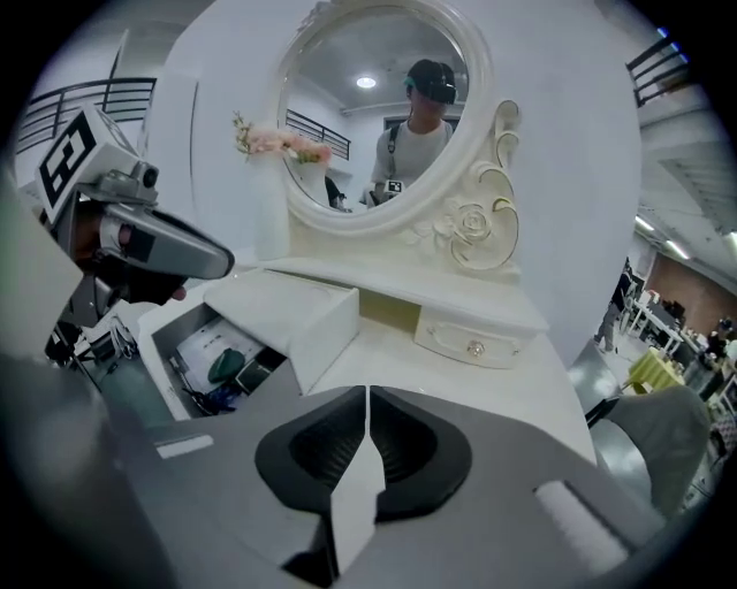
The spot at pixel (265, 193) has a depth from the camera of 311 millimeters.
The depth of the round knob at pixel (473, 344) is 214 millimeters.
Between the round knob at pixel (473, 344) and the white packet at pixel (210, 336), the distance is 416 millimeters.
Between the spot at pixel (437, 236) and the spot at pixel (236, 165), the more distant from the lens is the spot at pixel (236, 165).
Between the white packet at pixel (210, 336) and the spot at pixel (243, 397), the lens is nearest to the spot at pixel (243, 397).
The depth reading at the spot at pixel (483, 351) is 211 millimeters.
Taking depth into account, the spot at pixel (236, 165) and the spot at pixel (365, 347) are 726 millimeters apart.
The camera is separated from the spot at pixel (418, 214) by 292 millimeters.
